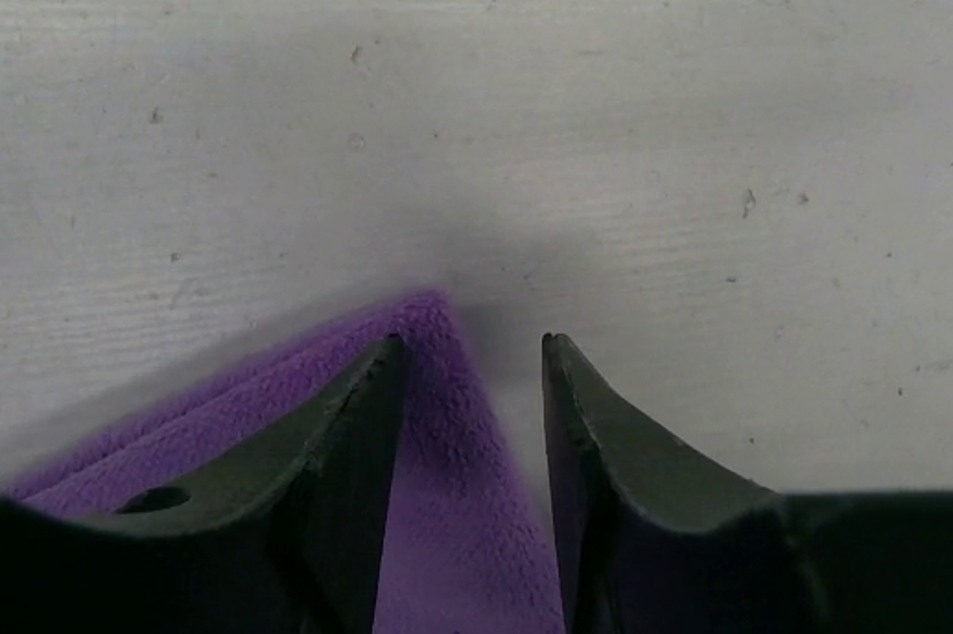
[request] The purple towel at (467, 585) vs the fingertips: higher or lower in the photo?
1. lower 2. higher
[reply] 1. lower
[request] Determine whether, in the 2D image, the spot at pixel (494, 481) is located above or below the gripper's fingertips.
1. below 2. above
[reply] 1. below
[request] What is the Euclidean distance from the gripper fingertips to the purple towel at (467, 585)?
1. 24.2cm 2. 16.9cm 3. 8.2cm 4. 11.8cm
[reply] 3. 8.2cm
